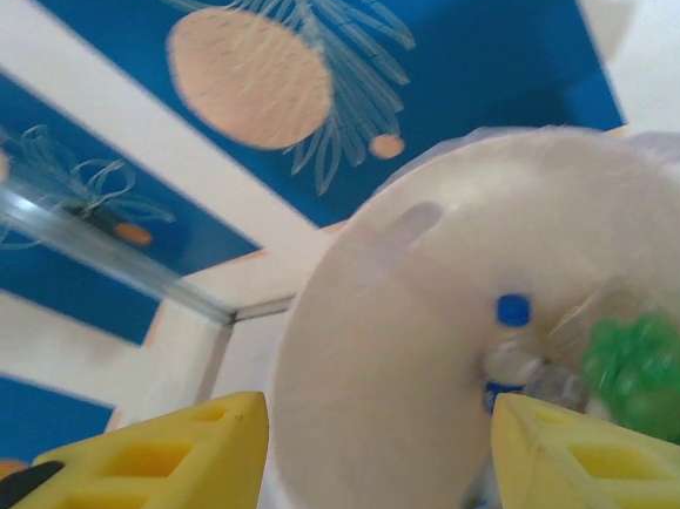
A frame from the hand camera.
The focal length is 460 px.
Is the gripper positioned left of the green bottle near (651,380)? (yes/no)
yes
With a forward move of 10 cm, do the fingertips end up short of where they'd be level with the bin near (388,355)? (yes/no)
yes
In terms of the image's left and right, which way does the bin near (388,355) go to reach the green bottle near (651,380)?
right
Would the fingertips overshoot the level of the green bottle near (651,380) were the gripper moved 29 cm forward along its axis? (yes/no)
yes
